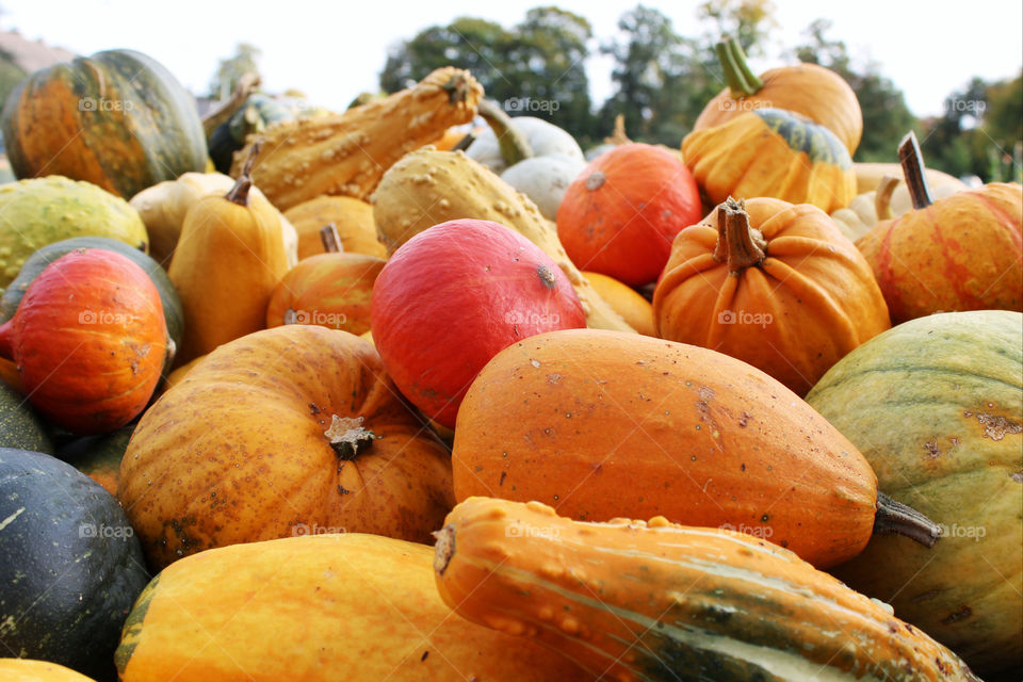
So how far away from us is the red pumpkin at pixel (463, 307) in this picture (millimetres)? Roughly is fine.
454 mm
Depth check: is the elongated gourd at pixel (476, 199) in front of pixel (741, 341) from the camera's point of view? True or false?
False
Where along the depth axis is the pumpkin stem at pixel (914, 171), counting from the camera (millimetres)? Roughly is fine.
586 mm
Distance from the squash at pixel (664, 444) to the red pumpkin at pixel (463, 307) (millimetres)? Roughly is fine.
139 mm
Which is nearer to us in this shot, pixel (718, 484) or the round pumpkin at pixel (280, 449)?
Pixel (718, 484)
